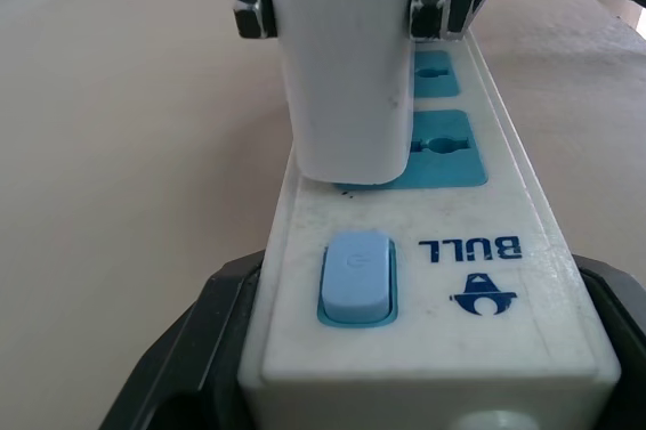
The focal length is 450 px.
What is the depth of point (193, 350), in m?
0.06
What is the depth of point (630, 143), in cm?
15.8
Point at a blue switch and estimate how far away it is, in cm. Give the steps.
Position in the image: (356, 299)
Endpoints: (322, 278), (390, 278)
Size in pixels = 390 - 322 = 68 px
Actual size ≈ 1.1 cm
Distance from the camera = focal length * actual size / size in pixels = 450 * 1.1 / 68 = 7.3 cm
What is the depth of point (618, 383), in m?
0.07
